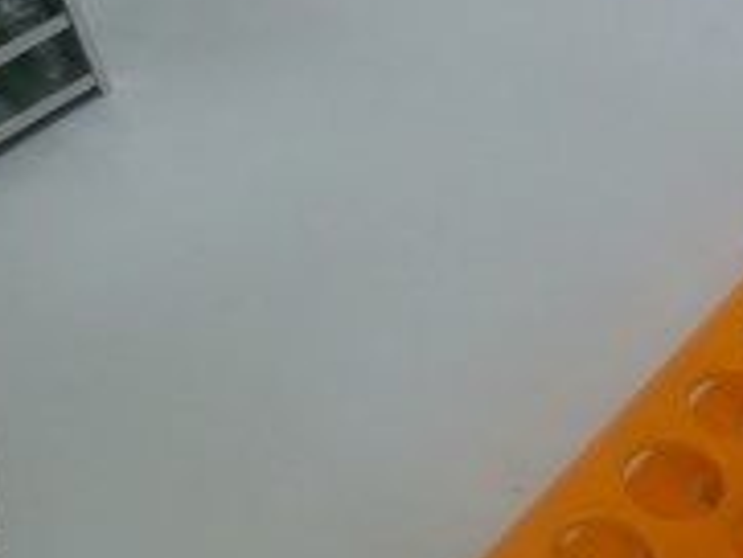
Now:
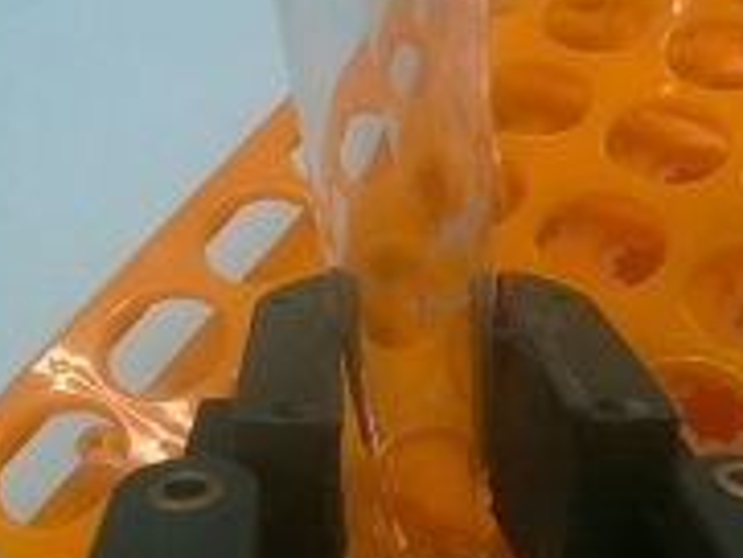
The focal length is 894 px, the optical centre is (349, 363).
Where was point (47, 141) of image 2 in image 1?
[444, 298]
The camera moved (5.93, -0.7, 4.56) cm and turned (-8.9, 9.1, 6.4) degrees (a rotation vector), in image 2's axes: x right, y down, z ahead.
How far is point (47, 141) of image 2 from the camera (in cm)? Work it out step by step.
Match in image 1: (444, 298)
Lens distortion: small
With the camera's turn undone = (444, 298) rotated by (8.9, -9.1, -6.4) degrees = (286, 154)
Shift in x = 286 - 47 = 239 px
Pixels from centre = 286 - 349 = -63 px
Depth = (focal length * move right - pixels from centre * move ahead) / shift = (894 * 5.93 - (-63) * 4.56) / 239 = (5301.42 - (-287.28)) / 239 = 5588.7 / 239 = 23.4 cm
